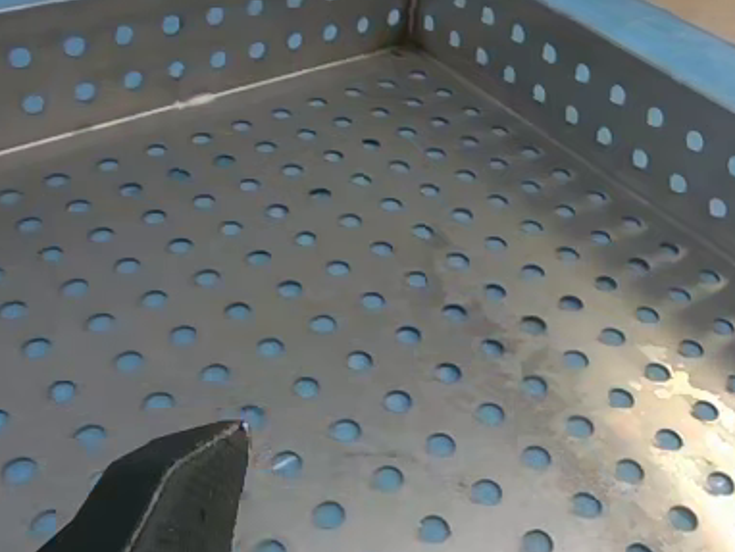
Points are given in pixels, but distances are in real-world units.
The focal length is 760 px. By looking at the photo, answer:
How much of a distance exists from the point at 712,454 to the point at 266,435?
0.350 feet

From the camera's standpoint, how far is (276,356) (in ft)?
0.626

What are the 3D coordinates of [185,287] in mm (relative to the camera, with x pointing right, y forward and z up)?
(-47, 207, -4)

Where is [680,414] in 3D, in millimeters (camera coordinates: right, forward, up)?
(79, 184, -35)

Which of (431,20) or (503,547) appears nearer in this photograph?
(503,547)

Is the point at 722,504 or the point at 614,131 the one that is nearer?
the point at 722,504

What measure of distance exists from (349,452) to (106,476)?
0.095m

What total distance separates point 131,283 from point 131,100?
0.079 m

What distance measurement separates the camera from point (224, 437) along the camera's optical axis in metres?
0.096

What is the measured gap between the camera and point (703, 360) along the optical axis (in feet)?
0.651

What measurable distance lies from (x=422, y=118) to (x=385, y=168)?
35mm

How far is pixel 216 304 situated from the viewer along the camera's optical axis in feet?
0.665

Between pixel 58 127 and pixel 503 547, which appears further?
pixel 58 127

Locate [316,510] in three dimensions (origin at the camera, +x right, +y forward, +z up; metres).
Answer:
(-0.011, 0.159, -0.050)

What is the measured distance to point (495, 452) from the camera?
17.3cm

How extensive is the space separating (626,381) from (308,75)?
16.9cm

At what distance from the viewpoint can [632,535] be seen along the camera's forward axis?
158mm

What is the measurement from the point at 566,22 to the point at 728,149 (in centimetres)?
6.8

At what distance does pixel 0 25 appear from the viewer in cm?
22.4

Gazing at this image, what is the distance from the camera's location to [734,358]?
199mm

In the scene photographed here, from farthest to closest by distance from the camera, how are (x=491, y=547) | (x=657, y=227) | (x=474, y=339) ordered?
(x=657, y=227) → (x=474, y=339) → (x=491, y=547)

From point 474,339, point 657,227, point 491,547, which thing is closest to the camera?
point 491,547

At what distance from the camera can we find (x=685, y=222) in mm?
233
